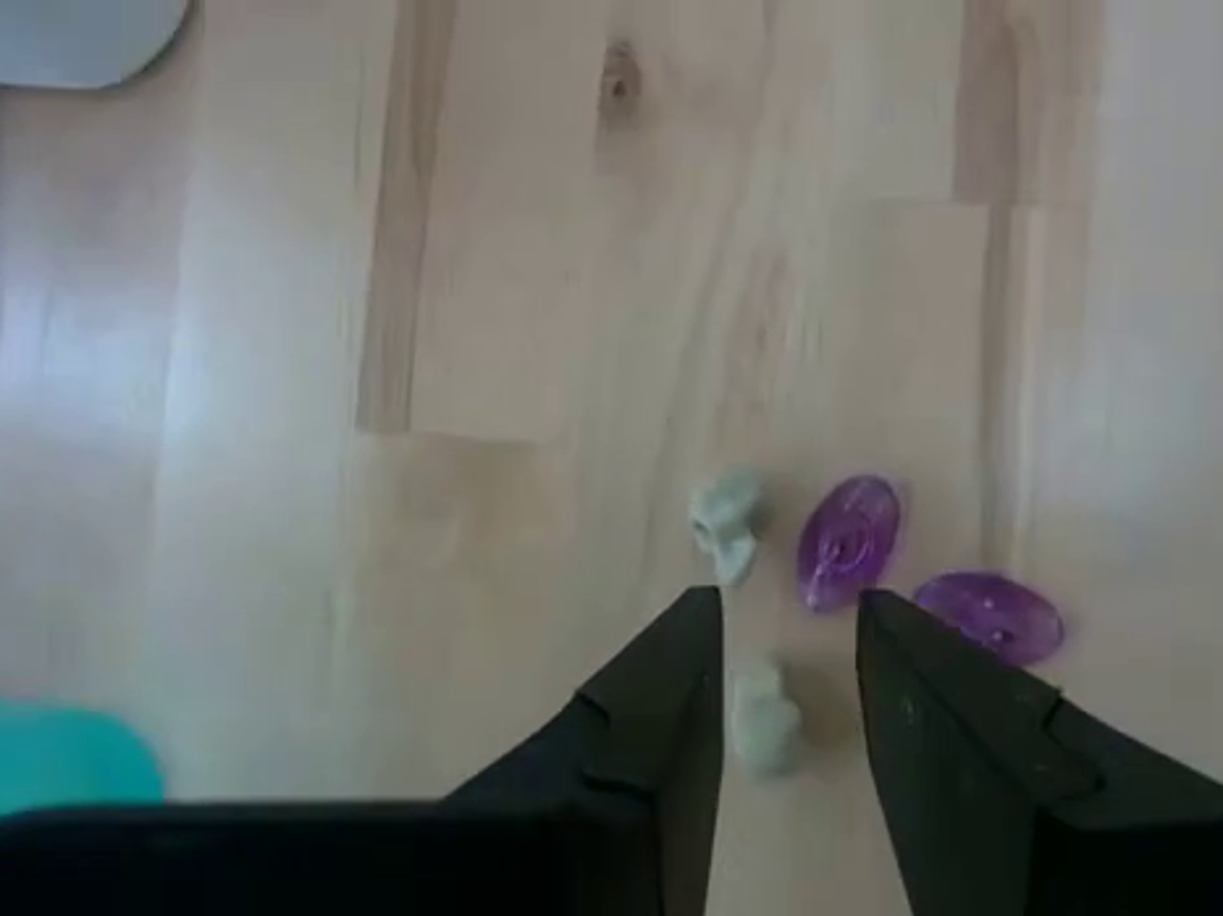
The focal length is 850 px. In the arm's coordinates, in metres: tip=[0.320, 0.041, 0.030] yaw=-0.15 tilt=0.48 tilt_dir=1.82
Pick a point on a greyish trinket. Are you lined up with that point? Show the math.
Greyish trinket: pixel (762, 712)
Going straight down, the gripper lands at: (818, 609)
Offset right in the image ≈ -0.010 m
Offset up in the image ≈ -0.018 m
Image right, in the arm's axes = (cos(yaw), sin(yaw)) = (cos(-0.15), sin(-0.15)) = (0.989, -0.149)
Image up, in the arm's axes = (-sin(yaw), cos(yaw)) = (0.149, 0.989)
Move = offset right · image right + offset up · image up = -0.010 · (0.989, -0.149) + (-0.018) · (0.149, 0.989) = (-0.013, -0.016) m
Goal = tip + move = (0.320, 0.041) + (-0.013, -0.016) = (0.307, 0.025) m
Length of the move = √((-0.013)² + (-0.016)²) = 0.021 m
Lined up (within 0.02 m)? 0.021 ≥ 0.02, so no
